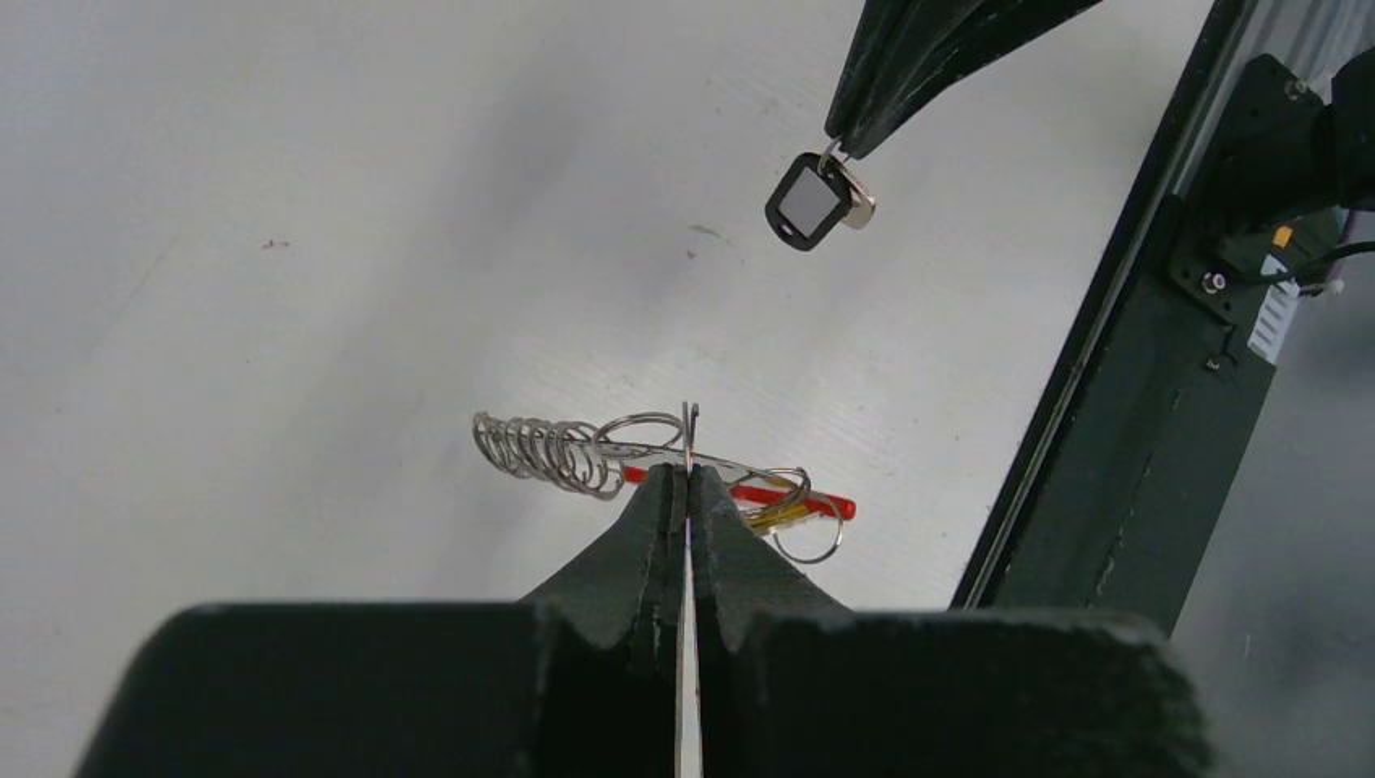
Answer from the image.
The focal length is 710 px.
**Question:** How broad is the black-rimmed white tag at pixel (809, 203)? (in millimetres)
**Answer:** 22 mm

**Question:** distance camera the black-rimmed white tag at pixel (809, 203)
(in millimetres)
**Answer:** 212 mm

